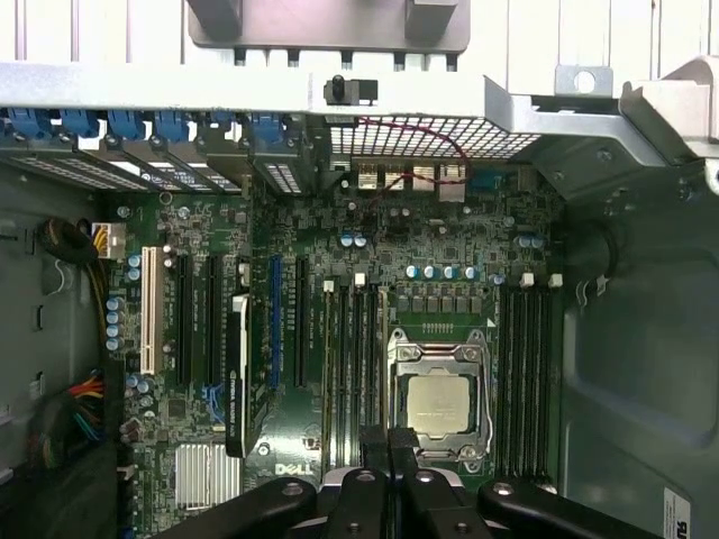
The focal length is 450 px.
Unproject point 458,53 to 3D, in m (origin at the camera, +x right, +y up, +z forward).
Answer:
(0.076, 0.168, 0.332)

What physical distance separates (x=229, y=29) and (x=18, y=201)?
0.185 metres

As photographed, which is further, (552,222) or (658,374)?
(552,222)

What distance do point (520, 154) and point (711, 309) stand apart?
13.1 cm

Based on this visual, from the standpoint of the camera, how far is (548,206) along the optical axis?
31.9 cm

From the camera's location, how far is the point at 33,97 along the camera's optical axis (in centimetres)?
15.8

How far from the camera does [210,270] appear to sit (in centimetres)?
30.3

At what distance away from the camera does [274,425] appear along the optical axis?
313 mm

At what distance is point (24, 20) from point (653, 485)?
503mm

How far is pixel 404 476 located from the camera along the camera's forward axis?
0.121 meters

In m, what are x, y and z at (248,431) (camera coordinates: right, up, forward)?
(-0.060, -0.085, 0.243)

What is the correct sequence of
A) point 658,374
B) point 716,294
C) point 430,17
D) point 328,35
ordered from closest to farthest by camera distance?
1. point 716,294
2. point 658,374
3. point 430,17
4. point 328,35

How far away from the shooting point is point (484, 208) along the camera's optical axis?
1.041 feet

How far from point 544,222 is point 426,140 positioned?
0.412ft

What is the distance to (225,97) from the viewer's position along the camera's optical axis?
160 millimetres

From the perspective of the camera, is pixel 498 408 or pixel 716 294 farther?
pixel 498 408

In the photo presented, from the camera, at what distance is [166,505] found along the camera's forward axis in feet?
1.021
